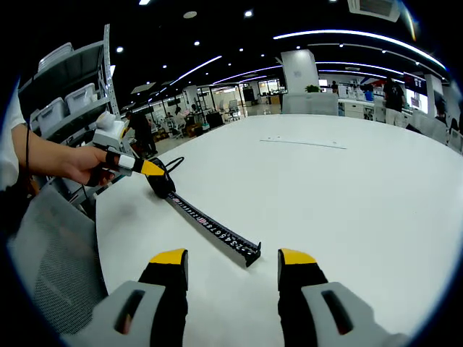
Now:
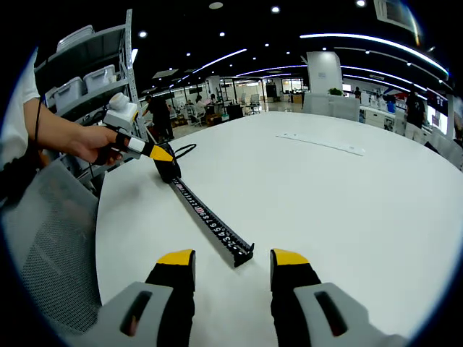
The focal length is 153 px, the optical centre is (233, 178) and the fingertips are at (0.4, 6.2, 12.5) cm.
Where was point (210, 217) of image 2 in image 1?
[213, 225]
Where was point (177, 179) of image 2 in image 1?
[173, 193]
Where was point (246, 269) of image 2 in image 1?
[256, 267]
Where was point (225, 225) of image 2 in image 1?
[229, 231]
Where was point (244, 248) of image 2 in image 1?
[251, 248]
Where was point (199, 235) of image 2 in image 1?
[206, 243]
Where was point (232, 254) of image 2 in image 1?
[242, 255]
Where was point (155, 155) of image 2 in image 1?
[146, 171]
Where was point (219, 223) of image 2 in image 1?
[223, 230]
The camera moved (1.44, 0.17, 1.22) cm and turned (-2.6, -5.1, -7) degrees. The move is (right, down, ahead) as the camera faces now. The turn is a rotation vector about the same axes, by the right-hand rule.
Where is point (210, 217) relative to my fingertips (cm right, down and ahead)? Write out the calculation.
In image 1: (213, 225)
Lens distortion: small
Corrected for the turn = (213, 225) rotated by (2.6, 5.1, 7) degrees = (222, 215)
Parallax in x = 222 - 210 = 12 px
Pixels from centre = 222 - 233 = -11 px
Depth = (focal length * move right - pixels from centre * move ahead) / parallax = (153 * 1.44 - (-11) * 1.22) / 12 = (220.32 - (-13.42)) / 12 = 233.74 / 12 = 19.5 cm
Right of the camera: about -3.1 cm
Down from the camera: about 5.0 cm
Offset = (right, down, depth) - fingertips = (-3.1, 5.0, 19.5) - (0.4, 6.2, 12.5) = (-3.5, -1.2, 7.0) cm
Between the fingers? no
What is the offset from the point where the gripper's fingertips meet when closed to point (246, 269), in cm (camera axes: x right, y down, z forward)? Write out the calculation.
In image 1: (256, 267)
Lens distortion: large, but it has little effect on this depth
Corrected for the turn = (256, 267) rotated by (2.6, 5.1, 7) degrees = (259, 262)
Parallax in x = 259 - 246 = 13 px
Pixels from centre = 259 - 233 = 26 px
Depth = (focal length * move right - pixels from centre * move ahead) / parallax = (153 * 1.44 - 26 * 1.22) / 13 = (220.32 - 31.72) / 13 = 188.6 / 13 = 14.5 cm
Right of the camera: about 1.3 cm
Down from the camera: about 9.8 cm
Offset = (right, down, depth) - fingertips = (1.3, 9.8, 14.5) - (0.4, 6.2, 12.5) = (0.9, 3.6, 2.0) cm
Between the fingers? no
